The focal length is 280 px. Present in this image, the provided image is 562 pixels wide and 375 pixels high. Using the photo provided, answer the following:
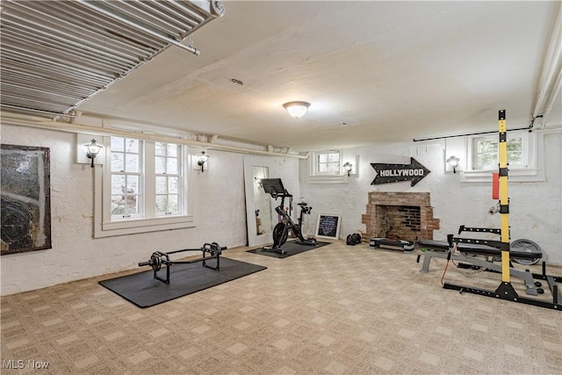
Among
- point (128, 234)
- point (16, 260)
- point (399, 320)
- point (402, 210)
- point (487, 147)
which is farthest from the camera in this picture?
point (402, 210)

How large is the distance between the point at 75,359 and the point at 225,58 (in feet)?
9.41

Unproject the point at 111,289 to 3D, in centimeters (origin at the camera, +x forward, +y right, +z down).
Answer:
(397, -236, 142)

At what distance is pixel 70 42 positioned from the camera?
1771 millimetres

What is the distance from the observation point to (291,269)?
502 cm

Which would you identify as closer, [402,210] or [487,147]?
[487,147]

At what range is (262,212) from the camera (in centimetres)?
746

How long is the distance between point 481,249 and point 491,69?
2.94 metres

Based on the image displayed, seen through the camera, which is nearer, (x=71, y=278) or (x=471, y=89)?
(x=471, y=89)

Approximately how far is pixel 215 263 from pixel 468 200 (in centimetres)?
542

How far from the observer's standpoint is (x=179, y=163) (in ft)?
19.3

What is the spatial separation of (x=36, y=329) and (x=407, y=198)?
698 centimetres

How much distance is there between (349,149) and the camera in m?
7.92

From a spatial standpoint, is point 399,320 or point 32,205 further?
point 32,205

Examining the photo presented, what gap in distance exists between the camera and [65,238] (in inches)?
170

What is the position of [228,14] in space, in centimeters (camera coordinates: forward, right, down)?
(188, -35, -115)

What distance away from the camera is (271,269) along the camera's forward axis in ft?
16.4

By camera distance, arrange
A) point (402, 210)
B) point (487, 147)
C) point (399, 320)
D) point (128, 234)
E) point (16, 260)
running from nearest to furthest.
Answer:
1. point (399, 320)
2. point (16, 260)
3. point (128, 234)
4. point (487, 147)
5. point (402, 210)

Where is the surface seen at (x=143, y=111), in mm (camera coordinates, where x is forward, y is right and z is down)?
(4262, -2065, -1148)

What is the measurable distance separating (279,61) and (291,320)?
2.62m

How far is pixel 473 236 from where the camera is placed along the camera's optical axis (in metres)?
6.00

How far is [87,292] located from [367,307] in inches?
147

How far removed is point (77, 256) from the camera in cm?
443
